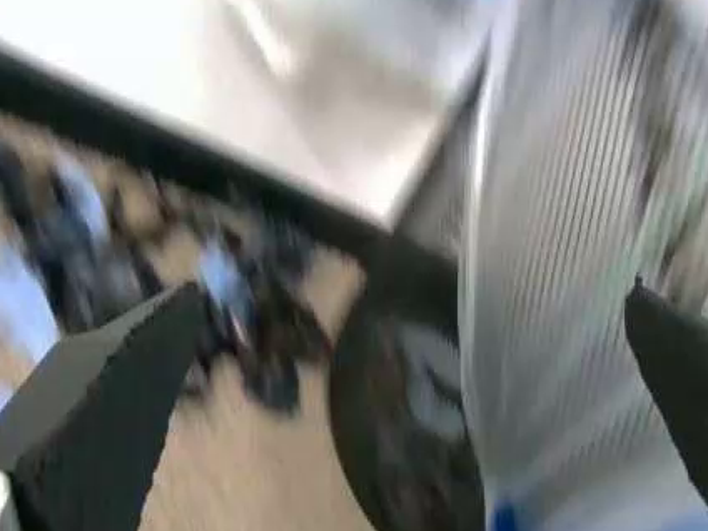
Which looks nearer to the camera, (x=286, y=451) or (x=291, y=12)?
(x=291, y=12)

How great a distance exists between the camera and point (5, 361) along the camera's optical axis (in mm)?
365

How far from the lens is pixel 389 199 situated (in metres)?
0.58

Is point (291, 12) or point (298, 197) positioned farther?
point (298, 197)

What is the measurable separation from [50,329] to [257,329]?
0.17 meters

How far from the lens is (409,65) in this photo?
1.289 ft

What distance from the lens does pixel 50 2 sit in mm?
393

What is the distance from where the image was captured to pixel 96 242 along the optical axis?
1.450 ft

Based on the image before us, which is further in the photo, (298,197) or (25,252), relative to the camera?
(298,197)

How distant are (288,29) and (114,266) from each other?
0.704ft

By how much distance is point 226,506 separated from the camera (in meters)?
0.42

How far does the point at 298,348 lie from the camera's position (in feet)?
1.74

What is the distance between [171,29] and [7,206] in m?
0.16

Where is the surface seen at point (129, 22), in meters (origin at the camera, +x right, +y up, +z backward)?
(-0.166, 0.135, -0.412)

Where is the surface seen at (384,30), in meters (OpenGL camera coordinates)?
(0.021, 0.116, -0.364)

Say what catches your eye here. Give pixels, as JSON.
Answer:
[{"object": "black wire-mesh trash bin", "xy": [409, 433]}]

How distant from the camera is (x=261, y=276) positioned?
538 mm

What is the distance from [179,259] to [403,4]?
0.26 metres
